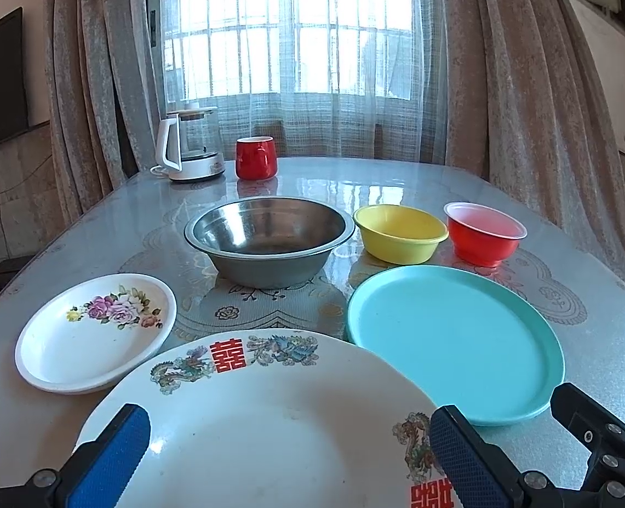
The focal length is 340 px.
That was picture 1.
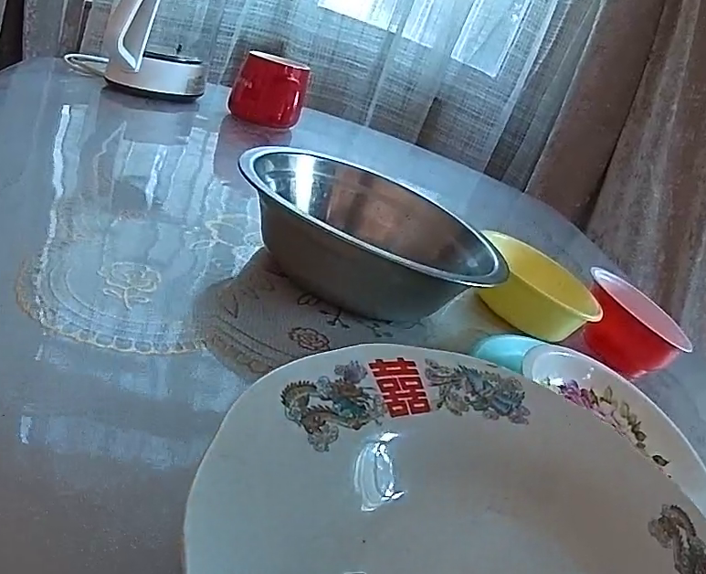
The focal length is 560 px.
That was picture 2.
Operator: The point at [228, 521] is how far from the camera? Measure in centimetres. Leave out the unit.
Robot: 10.5
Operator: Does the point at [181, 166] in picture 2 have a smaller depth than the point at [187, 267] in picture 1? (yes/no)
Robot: No.
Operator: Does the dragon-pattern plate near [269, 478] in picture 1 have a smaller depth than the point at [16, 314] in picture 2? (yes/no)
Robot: Yes.
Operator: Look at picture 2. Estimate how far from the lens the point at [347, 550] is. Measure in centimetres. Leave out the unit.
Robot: 13.7
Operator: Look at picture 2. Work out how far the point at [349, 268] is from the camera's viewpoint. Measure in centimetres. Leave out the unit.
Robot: 28.8
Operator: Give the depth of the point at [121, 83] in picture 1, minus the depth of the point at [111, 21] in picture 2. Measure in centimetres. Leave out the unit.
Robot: 33.3
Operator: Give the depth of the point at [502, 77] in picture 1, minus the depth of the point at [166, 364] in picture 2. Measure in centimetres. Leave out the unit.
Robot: 63.2
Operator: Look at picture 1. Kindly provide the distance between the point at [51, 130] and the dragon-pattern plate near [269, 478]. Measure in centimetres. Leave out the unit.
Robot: 139.9
